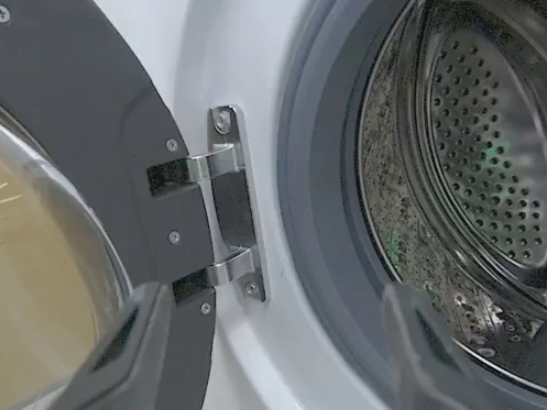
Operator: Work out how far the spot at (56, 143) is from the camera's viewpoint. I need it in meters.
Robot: 0.300 meters
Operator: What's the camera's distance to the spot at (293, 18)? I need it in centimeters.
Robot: 31.5 centimeters
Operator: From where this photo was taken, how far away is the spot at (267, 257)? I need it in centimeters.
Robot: 38.1 centimeters
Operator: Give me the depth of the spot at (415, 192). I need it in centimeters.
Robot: 68.5 centimeters
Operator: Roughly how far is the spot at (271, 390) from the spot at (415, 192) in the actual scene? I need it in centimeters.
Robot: 36.8 centimeters
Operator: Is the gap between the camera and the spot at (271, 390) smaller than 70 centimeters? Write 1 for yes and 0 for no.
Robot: 1
